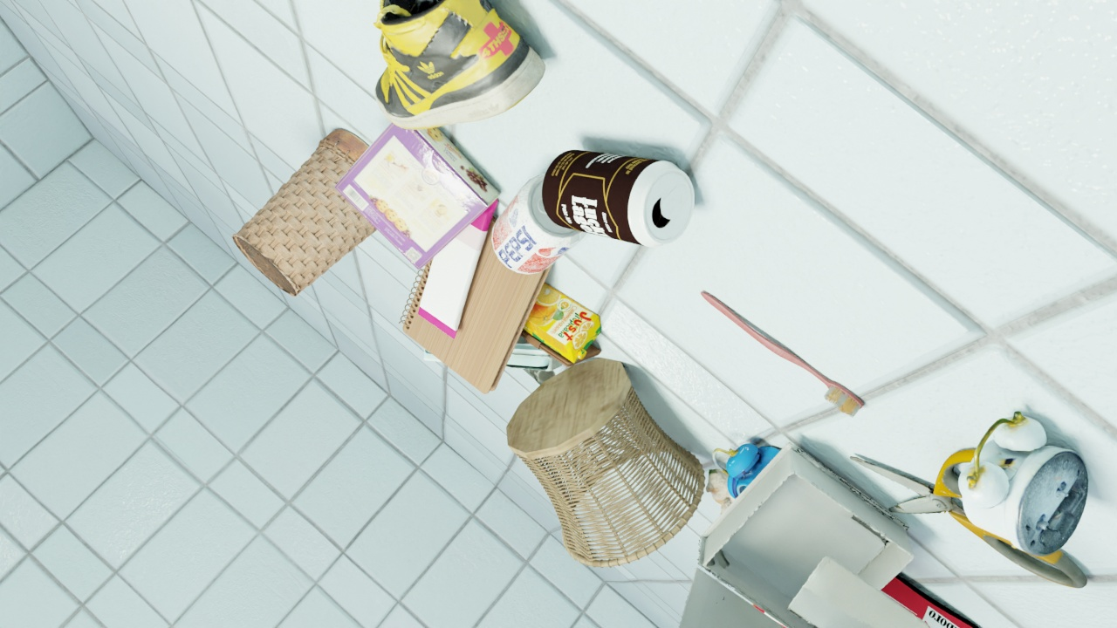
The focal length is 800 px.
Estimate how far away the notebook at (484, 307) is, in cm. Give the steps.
Edge pixels: (489, 242), (436, 358)
True size parallel to the image plane ≈ 16.5 cm
Size in pixels = √((489 - 436)² + (358 - 242)²) = 128 px
Distance from the camera = focal length × true size / size in pixels = 800 × 16.5 / 128 = 103.1 cm
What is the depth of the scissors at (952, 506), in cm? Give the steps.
Edge pixels: (851, 459), (1073, 560)
True size parallel to the image plane ≈ 22.8 cm
Size in pixels = √((1073 - 851)² + (560 - 459)²) = 244 px
Distance from the camera = focal length × true size / size in pixels = 800 × 22.8 / 244 = 74.8 cm
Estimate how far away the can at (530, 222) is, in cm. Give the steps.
Edge pixels: (538, 175), (524, 274)
True size parallel to the image plane ≈ 10.4 cm
Size in pixels = √((538 - 524)² + (274 - 175)²) = 100 px
Distance from the camera = focal length × true size / size in pixels = 800 × 10.4 / 100 = 83.2 cm
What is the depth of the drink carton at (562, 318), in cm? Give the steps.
Edge pixels: (533, 305), (594, 343)
True size parallel to the image plane ≈ 9.4 cm
Size in pixels = √((594 - 533)² + (343 - 305)²) = 72 px
Distance from the camera = focal length × true size / size in pixels = 800 × 9.4 / 72 = 104.4 cm
